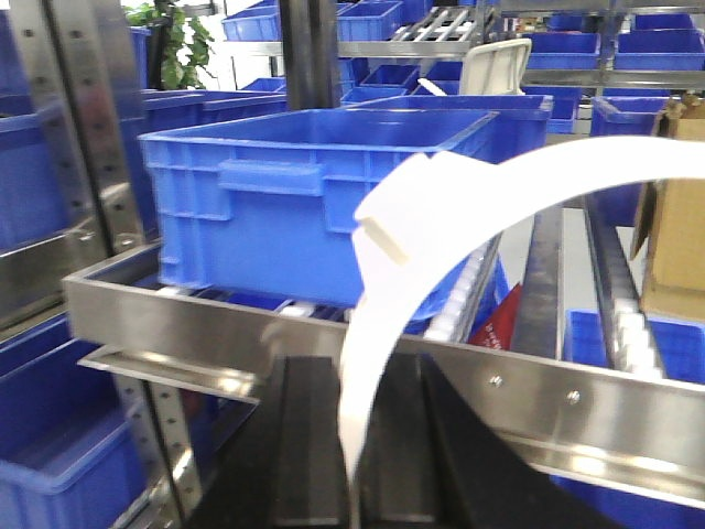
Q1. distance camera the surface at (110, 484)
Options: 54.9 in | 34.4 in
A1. 34.4 in

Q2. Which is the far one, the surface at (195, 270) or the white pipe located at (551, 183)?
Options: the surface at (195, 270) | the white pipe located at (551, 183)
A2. the surface at (195, 270)

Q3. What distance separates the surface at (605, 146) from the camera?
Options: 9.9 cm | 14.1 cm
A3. 9.9 cm

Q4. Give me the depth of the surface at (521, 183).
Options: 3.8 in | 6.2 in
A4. 3.8 in

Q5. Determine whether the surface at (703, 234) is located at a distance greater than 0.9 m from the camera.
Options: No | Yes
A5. No

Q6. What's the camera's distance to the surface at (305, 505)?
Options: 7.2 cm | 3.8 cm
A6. 7.2 cm

